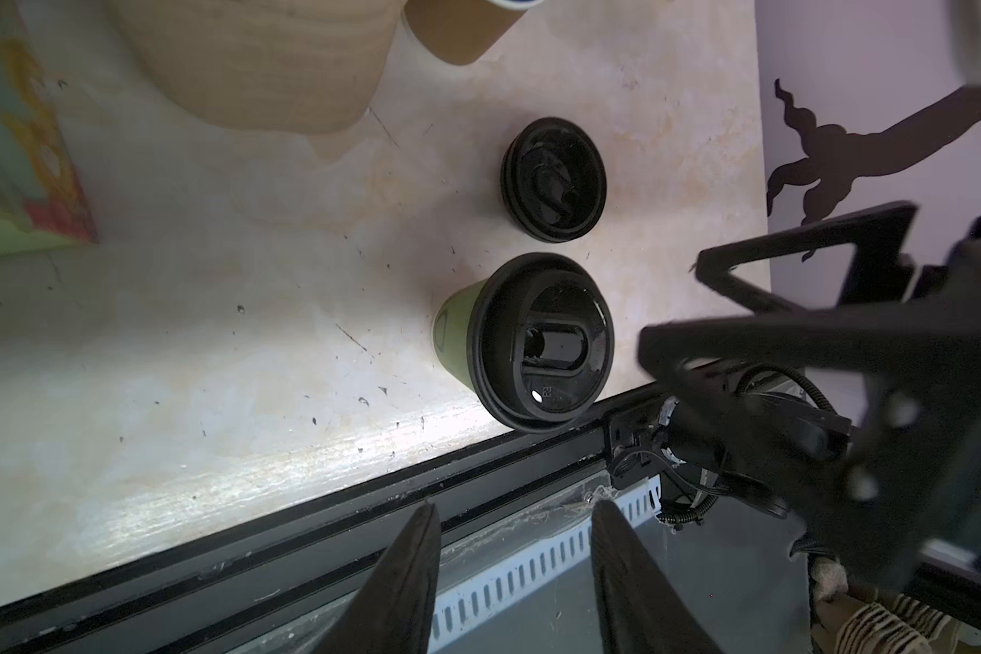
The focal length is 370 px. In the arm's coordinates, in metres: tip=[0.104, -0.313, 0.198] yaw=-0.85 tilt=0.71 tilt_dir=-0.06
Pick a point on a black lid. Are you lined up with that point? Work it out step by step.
Black lid: pixel (552, 175)
Spot straight below the gripper: (367, 399)
Gap right in the image ~ 0.141 m
Gap up in the image ~ 0.165 m
Image right, in the arm's axes = (cos(yaw), sin(yaw)) = (cos(-0.85), sin(-0.85)) = (0.660, -0.751)
Image up, in the arm's axes = (-sin(yaw), cos(yaw)) = (0.751, 0.660)
Move = gap right * image right + gap up * image up = 0.141 * (0.660, -0.751) + 0.165 * (0.751, 0.660) = (0.217, 0.003) m
Target = tip + move = (0.104, -0.313) + (0.217, 0.003) = (0.321, -0.310) m
Length of the move = sqrt(0.217**2 + 0.003**2) = 0.217 m
Lined up (within 0.02 m)? 0.217 >= 0.02, so no
